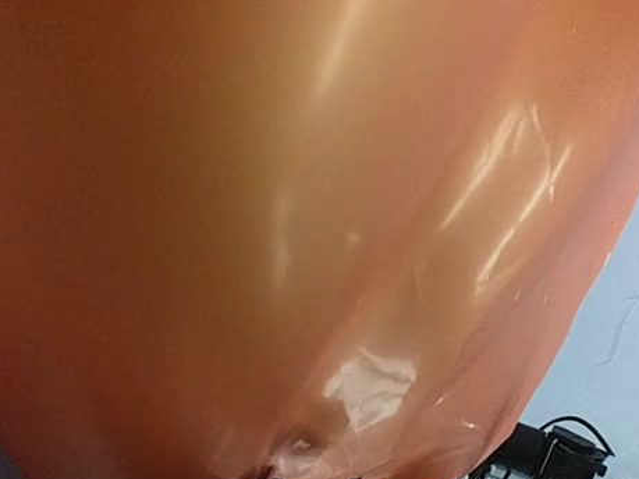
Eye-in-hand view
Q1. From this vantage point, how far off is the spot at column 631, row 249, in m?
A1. 0.528 metres.

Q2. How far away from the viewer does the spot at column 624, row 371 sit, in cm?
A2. 58.3 centimetres.

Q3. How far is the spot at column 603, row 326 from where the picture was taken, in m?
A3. 0.584 metres.

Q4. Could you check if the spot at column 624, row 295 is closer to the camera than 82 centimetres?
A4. Yes.

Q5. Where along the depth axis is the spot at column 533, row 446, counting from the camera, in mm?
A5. 490 millimetres.

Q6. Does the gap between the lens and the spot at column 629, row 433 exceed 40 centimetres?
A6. Yes.

